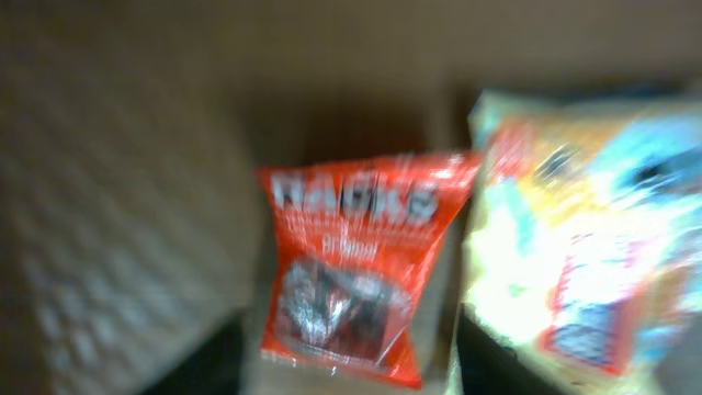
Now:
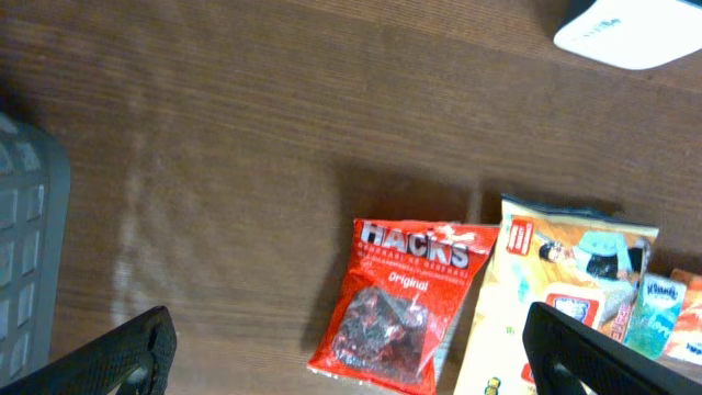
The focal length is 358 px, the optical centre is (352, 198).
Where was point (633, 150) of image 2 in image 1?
out of view
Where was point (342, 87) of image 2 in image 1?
out of view
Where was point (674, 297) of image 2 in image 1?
out of view
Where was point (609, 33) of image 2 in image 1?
out of view
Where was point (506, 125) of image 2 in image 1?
out of view
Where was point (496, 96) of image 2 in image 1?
out of view
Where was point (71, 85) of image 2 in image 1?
out of view
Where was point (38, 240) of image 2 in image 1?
out of view
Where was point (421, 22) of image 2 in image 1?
out of view
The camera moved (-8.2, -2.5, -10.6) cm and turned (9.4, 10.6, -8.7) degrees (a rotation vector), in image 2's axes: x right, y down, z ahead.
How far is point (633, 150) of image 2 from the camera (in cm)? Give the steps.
Same point in image 1: out of view, so can't triangulate
Depth: about 31.3 cm
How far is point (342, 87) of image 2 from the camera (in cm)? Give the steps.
Same point in image 1: out of view, so can't triangulate
Depth: about 28.3 cm
